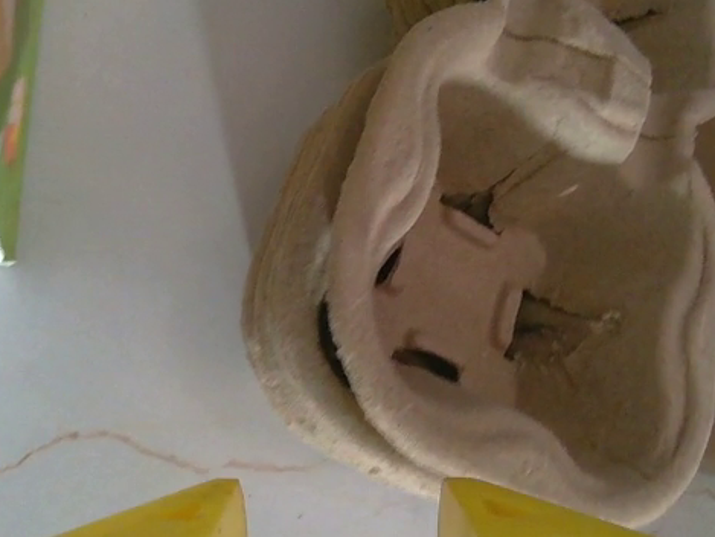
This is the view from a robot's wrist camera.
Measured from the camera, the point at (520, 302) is 0.183 m away.
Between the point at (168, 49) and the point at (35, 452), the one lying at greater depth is the point at (168, 49).
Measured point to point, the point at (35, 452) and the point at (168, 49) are 0.125 m apart.
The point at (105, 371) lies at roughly 0.163 m from the camera.
